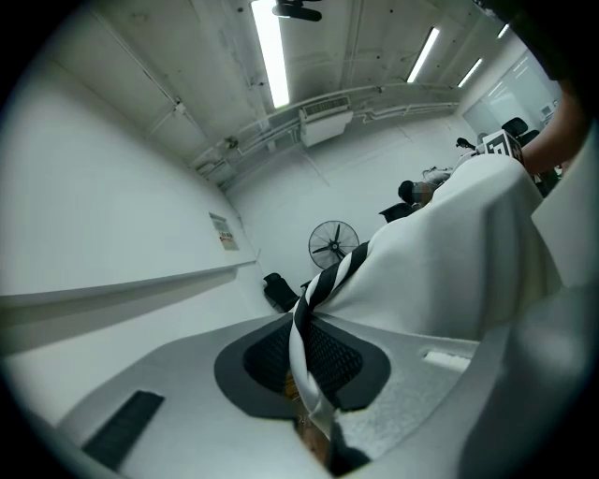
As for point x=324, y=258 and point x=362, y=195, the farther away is point x=362, y=195.
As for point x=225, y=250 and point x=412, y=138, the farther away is point x=412, y=138.
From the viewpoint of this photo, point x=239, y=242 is 2.14 m away.
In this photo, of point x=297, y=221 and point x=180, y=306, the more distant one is point x=297, y=221.
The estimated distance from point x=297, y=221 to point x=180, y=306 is 2.14 m.
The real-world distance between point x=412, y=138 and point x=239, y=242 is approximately 4.93 m.
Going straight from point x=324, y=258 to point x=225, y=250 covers 1.46 m.
